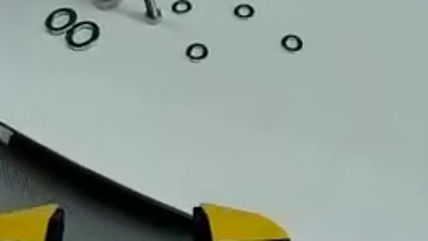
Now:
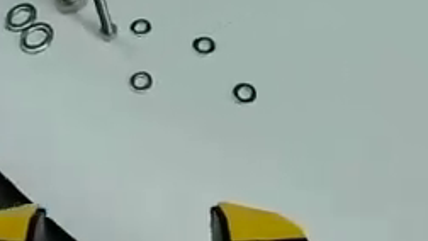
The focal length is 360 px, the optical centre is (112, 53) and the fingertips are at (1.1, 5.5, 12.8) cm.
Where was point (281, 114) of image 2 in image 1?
[324, 57]
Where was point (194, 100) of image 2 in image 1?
[247, 61]
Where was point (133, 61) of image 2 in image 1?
[184, 36]
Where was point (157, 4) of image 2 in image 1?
out of view
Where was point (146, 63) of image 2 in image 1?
[197, 36]
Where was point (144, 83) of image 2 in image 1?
[200, 53]
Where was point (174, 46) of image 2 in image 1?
[217, 17]
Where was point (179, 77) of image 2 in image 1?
[228, 42]
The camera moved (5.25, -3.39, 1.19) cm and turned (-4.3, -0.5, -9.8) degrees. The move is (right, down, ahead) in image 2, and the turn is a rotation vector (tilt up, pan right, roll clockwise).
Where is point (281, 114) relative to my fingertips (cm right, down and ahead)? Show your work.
Match in image 1: (324, 57)
Lens distortion: too large to triangulate
Estimated depth ≈ 25.6 cm
Right of the camera ≈ 13.1 cm
Down from the camera ≈ 4.8 cm
Offset = (right, down, depth) - fingertips = (13.1, 4.8, 25.6) - (1.1, 5.5, 12.8) = (12.0, -0.7, 12.8) cm
Between the fingers? no
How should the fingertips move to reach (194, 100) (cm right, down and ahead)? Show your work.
Match in image 1: (247, 61)
Lens distortion: too large to triangulate
Estimated depth ≈ 27.8 cm
Right of the camera ≈ 6.5 cm
Down from the camera ≈ 3.7 cm
Offset = (right, down, depth) - fingertips = (6.5, 3.7, 27.8) - (1.1, 5.5, 12.8) = (5.4, -1.8, 15.0) cm
Between the fingers? no
